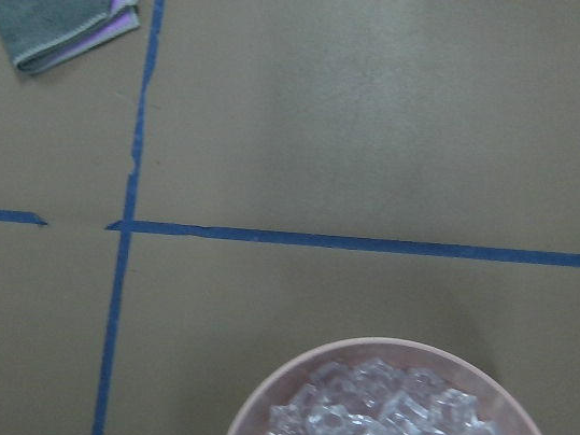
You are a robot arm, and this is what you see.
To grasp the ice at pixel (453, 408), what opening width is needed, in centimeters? approx. 2.8cm
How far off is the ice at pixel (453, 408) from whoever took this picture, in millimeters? approx. 328mm
